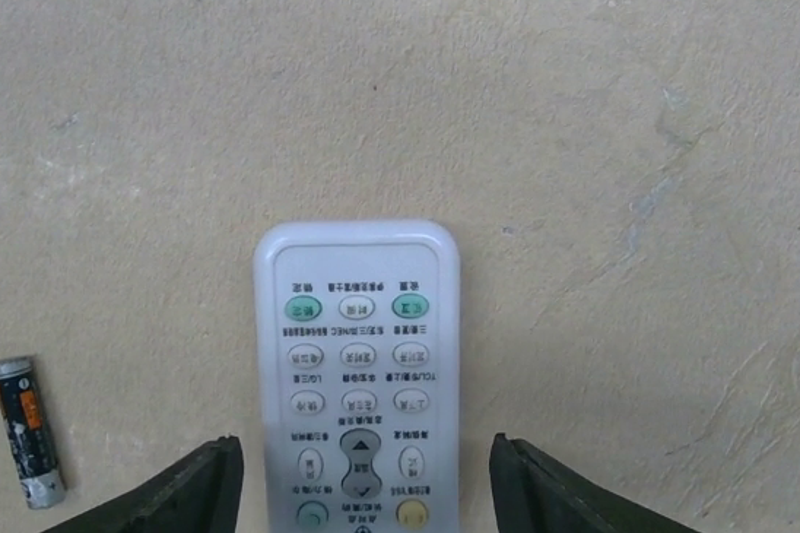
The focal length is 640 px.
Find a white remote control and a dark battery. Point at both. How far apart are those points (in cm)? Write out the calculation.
White remote control: pixel (356, 278), depth ≈ 14.9 cm
Dark battery: pixel (16, 390), depth ≈ 16.7 cm
Gap in the image plane ≈ 9.5 cm
Depth gap = 16.7 - 14.9 = 1.8 cm
Total distance = √(gap in the image plane² + depth gap²) = √(9.5² + 1.8²) = 9.7 cm
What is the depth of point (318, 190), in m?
0.17
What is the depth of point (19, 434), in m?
0.17
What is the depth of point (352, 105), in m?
0.16
